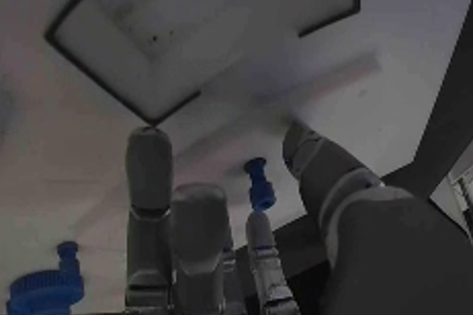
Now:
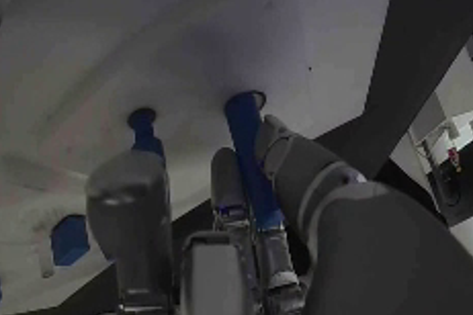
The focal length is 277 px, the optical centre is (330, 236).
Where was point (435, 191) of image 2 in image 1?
[471, 228]
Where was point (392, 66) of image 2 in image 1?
[440, 123]
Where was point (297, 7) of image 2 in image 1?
[378, 88]
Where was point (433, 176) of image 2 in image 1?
[469, 214]
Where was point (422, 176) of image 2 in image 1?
[459, 214]
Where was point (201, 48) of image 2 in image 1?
[309, 117]
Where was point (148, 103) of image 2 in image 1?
[261, 154]
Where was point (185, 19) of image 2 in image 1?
[302, 97]
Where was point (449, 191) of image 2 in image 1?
out of view
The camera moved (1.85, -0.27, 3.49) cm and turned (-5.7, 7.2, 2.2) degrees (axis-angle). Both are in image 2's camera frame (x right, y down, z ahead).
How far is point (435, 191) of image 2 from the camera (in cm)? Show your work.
Match in image 1: (471, 228)
Lens distortion: too large to triangulate
Estimated depth ≈ 166.5 cm
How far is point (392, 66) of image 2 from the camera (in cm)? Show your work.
Match in image 1: (440, 123)
Lens distortion: too large to triangulate
Estimated depth ≈ 18.6 cm
